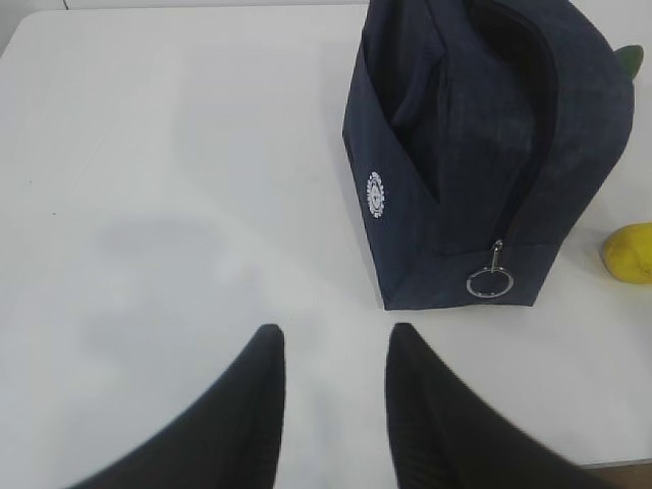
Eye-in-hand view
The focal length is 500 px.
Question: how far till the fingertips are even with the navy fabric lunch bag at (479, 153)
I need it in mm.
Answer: 159 mm forward.

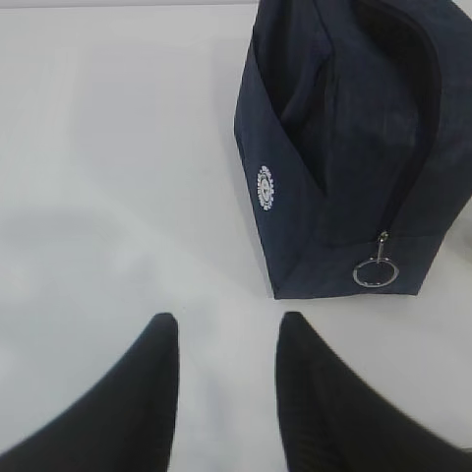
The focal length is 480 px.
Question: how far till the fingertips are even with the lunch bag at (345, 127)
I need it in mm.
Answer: 158 mm forward.

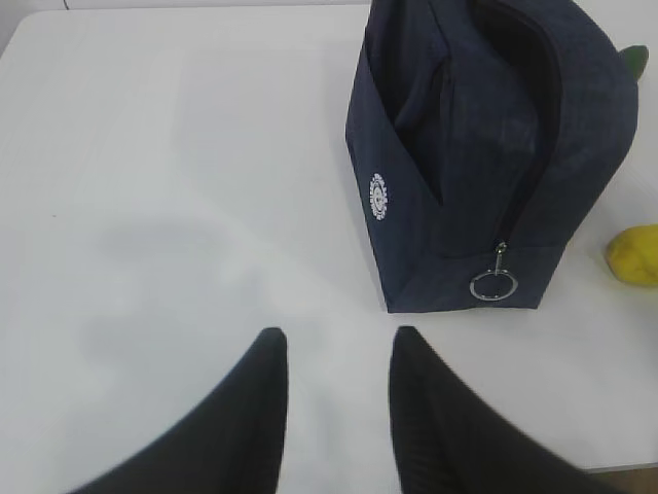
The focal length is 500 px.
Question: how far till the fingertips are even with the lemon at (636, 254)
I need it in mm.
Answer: 250 mm forward.

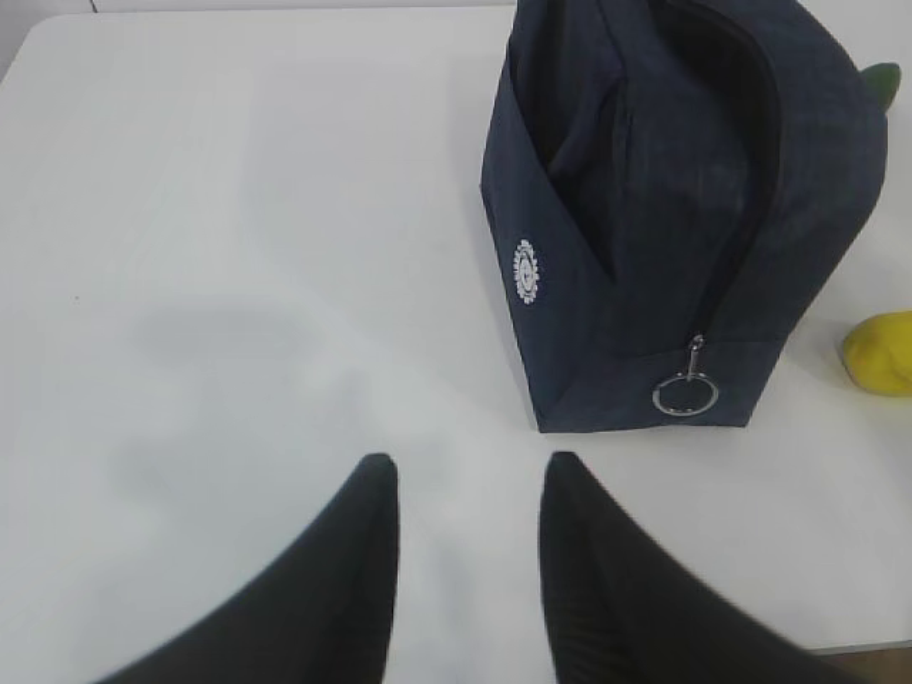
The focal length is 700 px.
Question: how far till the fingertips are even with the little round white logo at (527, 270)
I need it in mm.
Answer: 243 mm forward.

